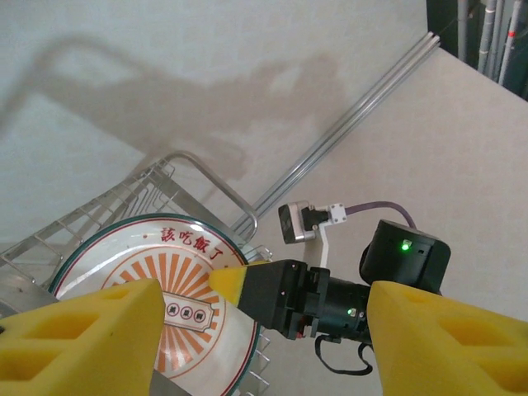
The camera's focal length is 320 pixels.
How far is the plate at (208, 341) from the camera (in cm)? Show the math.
Real span ≈ 17.3 cm
Edges: (96, 234), (254, 348)
Span in the image = √((254 − 96)² + (348 − 234)²) = 195 px
Depth = focal length × real span / span in the image = 320 × 17.3 / 195 = 28.4 cm
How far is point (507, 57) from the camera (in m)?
2.703
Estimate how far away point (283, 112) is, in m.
0.701
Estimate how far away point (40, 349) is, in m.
0.059
